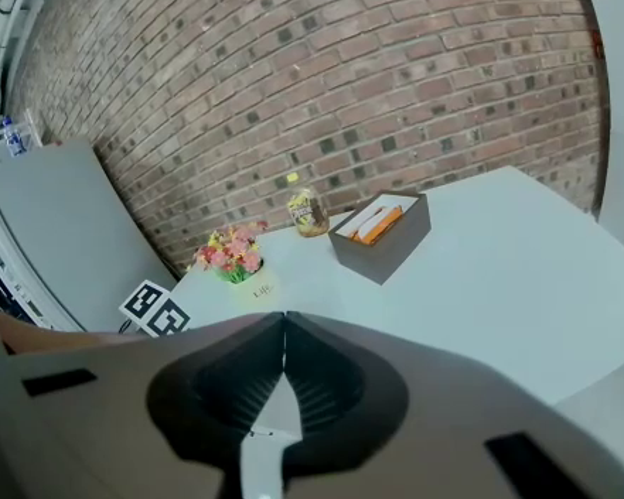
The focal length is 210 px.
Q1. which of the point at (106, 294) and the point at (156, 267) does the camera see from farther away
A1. the point at (156, 267)

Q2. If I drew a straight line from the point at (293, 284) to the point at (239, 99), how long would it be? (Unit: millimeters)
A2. 581mm

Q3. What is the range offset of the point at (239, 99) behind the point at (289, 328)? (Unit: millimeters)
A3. 433mm

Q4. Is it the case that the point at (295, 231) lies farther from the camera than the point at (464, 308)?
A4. yep

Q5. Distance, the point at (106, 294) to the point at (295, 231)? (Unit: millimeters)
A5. 850mm

